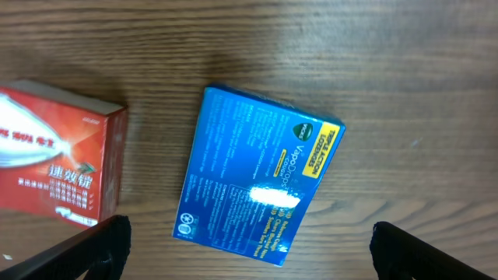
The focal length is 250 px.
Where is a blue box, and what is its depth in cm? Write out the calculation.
Position in the image: (265, 146)
Edge pixels: (190, 158), (313, 194)
Span in pixels = sqrt((313 - 190)^2 + (194 - 158)^2) = 128 px
Actual span ≈ 7.9 cm
Distance = focal length * actual span / span in pixels = 250 * 7.9 / 128 = 15.4 cm
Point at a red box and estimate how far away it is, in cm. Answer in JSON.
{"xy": [63, 127], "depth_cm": 14.9}
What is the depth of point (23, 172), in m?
0.16
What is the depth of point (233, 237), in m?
0.17
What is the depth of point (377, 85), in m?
0.16
